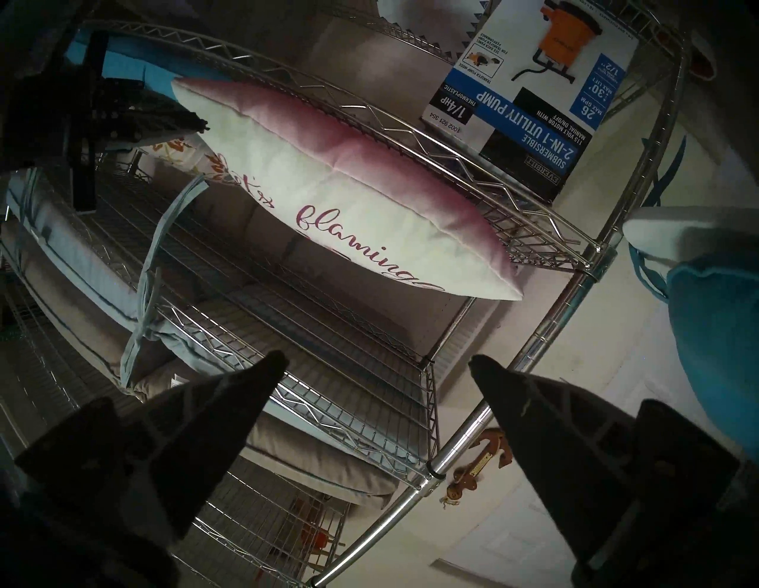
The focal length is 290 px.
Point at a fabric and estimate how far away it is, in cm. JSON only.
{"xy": [359, 199], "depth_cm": 31.8}
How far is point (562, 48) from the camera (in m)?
0.307
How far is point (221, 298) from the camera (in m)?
0.532
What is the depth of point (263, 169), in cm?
31.5
